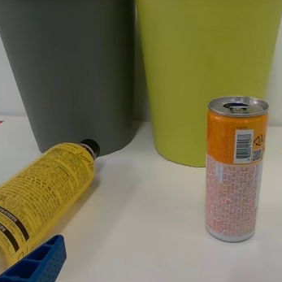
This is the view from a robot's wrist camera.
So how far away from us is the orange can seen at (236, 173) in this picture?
27.4 centimetres
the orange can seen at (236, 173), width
4.9 centimetres
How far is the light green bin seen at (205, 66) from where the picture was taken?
37.7 centimetres
